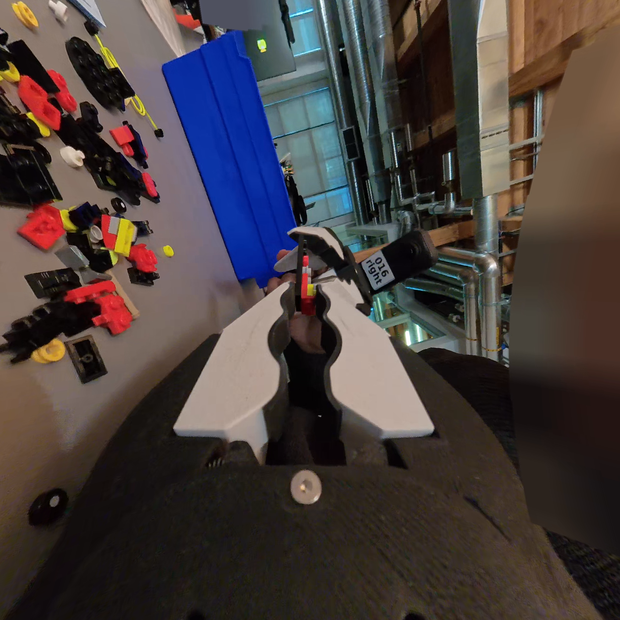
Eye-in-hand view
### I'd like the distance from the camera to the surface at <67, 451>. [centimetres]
Its depth is about 8.2 centimetres.

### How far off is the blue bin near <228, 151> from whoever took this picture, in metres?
Roughly 0.329 metres from the viewpoint.

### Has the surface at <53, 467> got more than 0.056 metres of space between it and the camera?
Yep

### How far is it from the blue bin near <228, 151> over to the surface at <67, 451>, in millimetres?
About 350 millimetres apart.

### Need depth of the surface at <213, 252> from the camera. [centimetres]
It's roughly 29.9 centimetres from the lens.

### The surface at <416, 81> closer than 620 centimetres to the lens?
Yep

